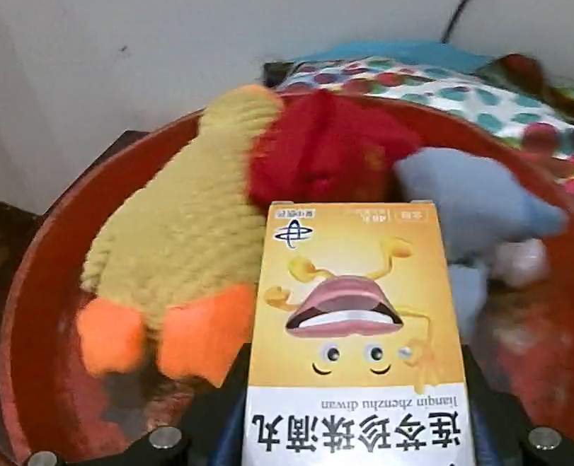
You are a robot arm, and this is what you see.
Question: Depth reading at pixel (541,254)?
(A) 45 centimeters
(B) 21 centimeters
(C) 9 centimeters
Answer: B

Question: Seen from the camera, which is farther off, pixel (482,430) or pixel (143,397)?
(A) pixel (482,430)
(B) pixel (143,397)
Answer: B

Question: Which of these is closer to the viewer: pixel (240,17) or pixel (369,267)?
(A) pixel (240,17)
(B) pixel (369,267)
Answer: B

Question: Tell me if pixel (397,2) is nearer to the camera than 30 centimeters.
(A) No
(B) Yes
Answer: A

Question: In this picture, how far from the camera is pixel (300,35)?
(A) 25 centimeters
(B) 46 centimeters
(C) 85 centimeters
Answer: B

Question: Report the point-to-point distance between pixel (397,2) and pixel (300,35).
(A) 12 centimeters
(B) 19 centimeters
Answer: A

